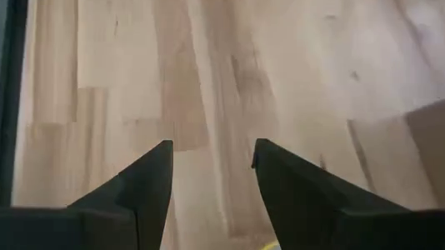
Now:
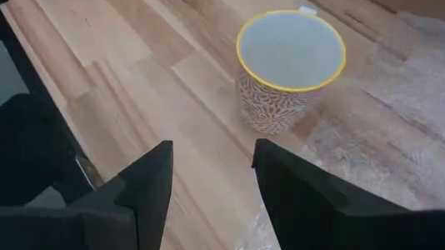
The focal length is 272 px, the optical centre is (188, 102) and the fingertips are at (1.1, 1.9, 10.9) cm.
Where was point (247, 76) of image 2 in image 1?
out of view
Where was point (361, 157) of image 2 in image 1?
out of view
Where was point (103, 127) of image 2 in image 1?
[53, 174]
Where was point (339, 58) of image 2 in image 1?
out of view
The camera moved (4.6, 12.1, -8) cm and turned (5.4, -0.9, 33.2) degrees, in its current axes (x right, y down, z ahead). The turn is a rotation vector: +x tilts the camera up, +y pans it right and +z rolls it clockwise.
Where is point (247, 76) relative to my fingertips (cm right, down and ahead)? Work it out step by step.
Same point in image 1: out of view, so can't triangulate
Depth: about 21.9 cm
Right of the camera = (x - centre x) * depth / focal length = (247 - 188) * 21.9 / 272 = 4.8 cm
Down from the camera = (y - centre y) * depth / focal length = (76 - 102) * 21.9 / 272 = -2.1 cm
Offset = (right, down, depth) - fingertips = (4.8, -2.1, 21.9) - (1.1, 1.9, 10.9) = (3.7, -4.0, 11.0) cm
Would the fingertips close on that exact spot? no
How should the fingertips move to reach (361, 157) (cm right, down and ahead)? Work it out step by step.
Same point in image 1: out of view, so can't triangulate
Depth: about 27.2 cm
Right of the camera = (x - centre x) * depth / focal length = (361 - 188) * 27.2 / 272 = 17.3 cm
Down from the camera = (y - centre y) * depth / focal length = (157 - 102) * 27.2 / 272 = 5.5 cm
Offset = (right, down, depth) - fingertips = (17.3, 5.5, 27.2) - (1.1, 1.9, 10.9) = (16.2, 3.6, 16.3) cm
Would the fingertips close on that exact spot? no
